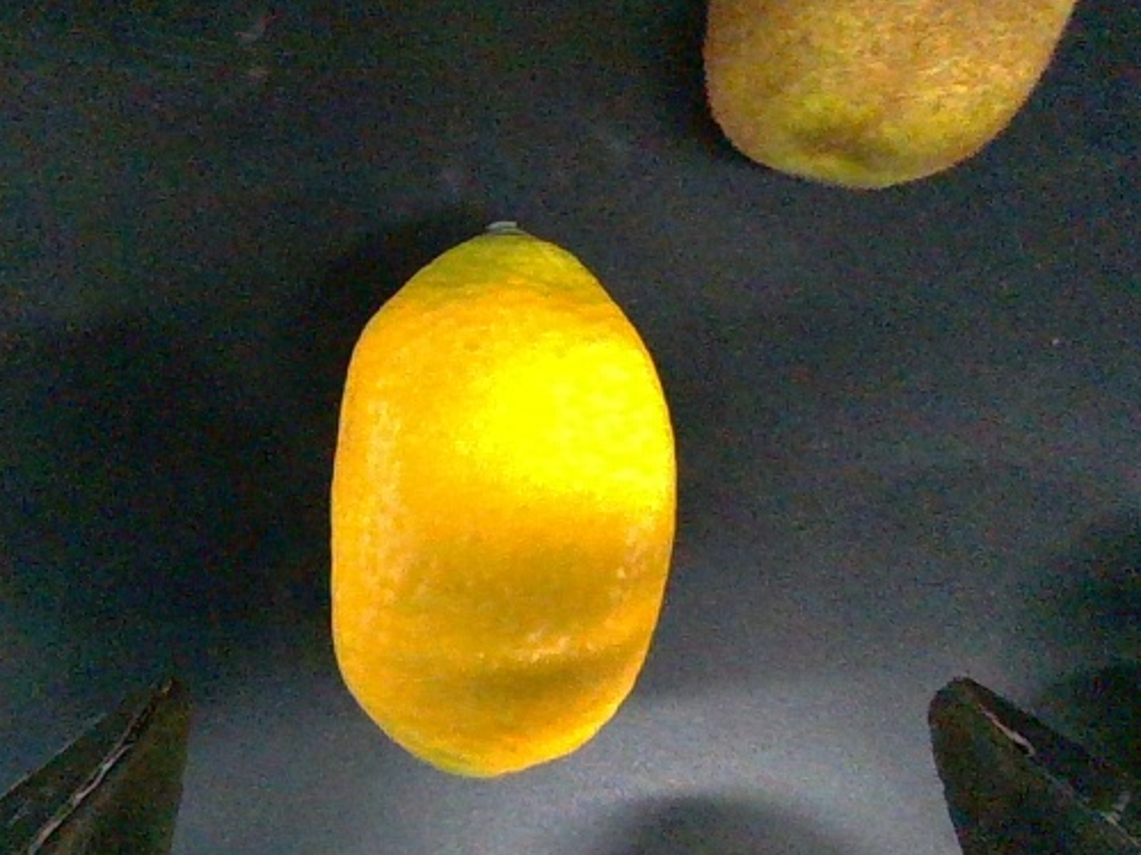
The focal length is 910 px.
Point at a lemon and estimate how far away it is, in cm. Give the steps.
Pixel: (506, 449)
Edge pixels: (332, 500), (673, 500)
Apparent span = 673 - 332 = 341 px
Physical span ≈ 4.6 cm
Depth = focal length * physical span / apparent span = 910 * 4.6 / 341 = 12.3 cm
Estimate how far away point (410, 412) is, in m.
0.118
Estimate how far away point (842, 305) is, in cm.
17.4
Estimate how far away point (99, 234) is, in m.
0.162
